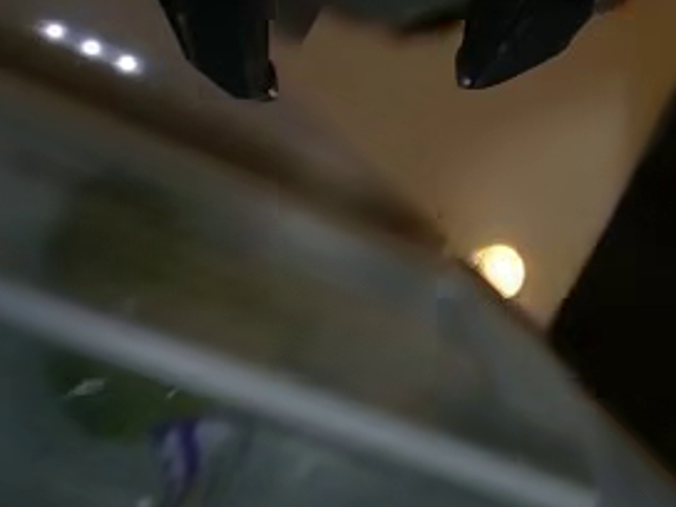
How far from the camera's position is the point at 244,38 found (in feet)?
0.309

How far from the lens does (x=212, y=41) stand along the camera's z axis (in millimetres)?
94

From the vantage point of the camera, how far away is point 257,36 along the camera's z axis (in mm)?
95

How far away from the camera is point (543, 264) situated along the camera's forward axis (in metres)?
0.853
